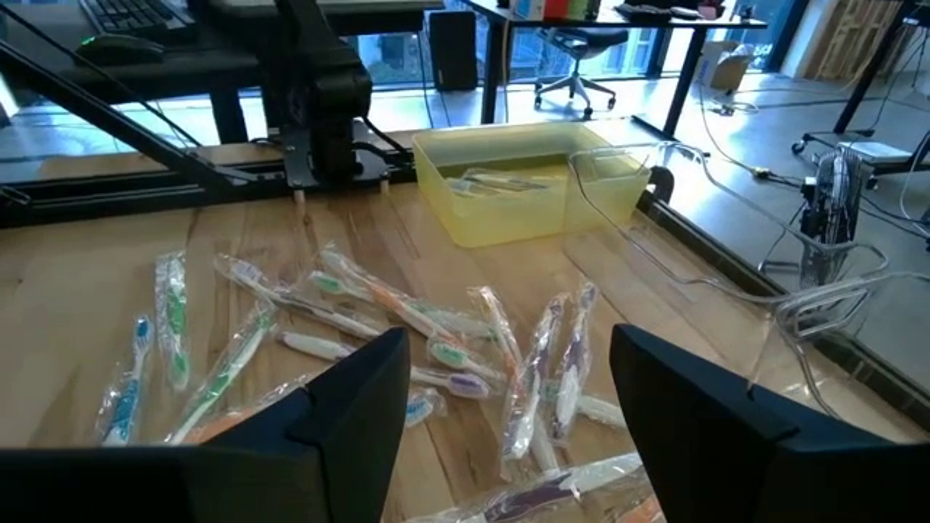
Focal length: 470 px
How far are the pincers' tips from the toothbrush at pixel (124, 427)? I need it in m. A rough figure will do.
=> 0.32 m
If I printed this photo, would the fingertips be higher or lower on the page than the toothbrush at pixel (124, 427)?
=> higher
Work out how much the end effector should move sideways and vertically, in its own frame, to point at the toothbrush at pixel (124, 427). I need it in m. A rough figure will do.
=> left by 0.24 m and down by 0.15 m
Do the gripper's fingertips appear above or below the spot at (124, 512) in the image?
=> above
